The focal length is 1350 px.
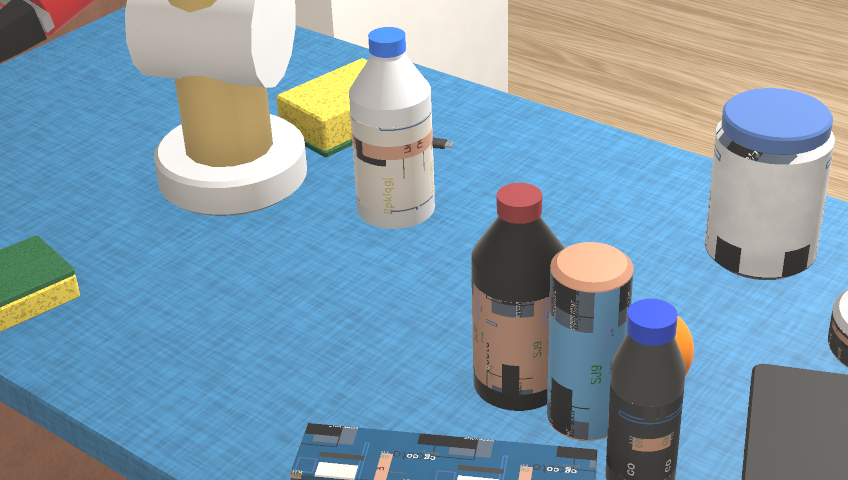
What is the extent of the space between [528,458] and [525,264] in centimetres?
12.6

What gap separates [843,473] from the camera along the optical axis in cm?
87.1

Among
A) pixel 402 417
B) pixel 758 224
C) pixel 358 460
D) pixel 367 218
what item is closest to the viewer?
pixel 358 460

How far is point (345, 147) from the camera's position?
1.260 metres

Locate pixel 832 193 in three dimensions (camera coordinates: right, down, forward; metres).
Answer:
(0.733, -0.083, 2.421)

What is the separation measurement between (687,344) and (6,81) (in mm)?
808

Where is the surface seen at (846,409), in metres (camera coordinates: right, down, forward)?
(0.289, 0.116, 0.922)

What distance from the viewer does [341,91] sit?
1270 mm

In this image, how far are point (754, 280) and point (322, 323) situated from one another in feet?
1.124

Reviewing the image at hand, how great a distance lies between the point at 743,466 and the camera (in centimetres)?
88.2

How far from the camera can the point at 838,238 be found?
43.81 inches

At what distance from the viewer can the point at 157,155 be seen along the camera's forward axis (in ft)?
3.921

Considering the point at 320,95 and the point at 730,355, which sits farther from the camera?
the point at 320,95

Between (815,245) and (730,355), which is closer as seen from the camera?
(730,355)

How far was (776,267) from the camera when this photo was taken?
1.054 meters

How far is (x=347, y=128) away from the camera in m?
1.252

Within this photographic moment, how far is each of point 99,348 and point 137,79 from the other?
17.65 inches
